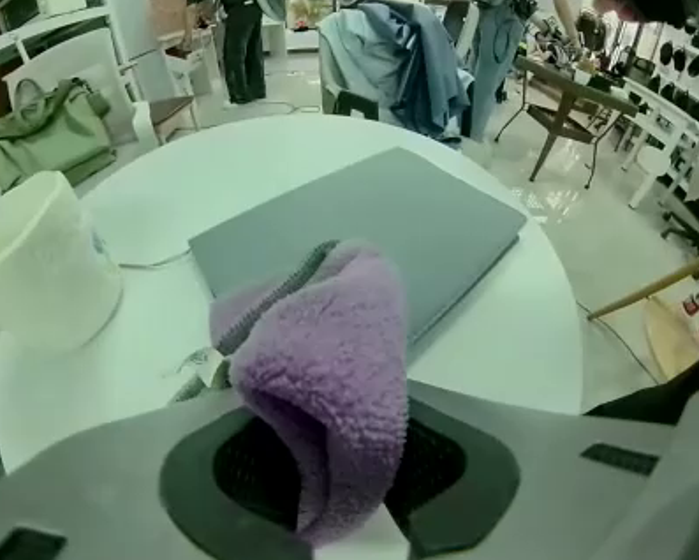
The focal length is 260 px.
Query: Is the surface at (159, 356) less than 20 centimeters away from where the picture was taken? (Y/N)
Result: Y
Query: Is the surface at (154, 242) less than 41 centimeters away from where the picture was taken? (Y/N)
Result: Y
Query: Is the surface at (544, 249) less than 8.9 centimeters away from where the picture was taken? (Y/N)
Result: N
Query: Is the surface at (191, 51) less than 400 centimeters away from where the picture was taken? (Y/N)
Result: Y
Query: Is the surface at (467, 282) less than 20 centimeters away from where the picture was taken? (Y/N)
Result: Y
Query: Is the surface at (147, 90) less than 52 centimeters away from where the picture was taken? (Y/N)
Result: N
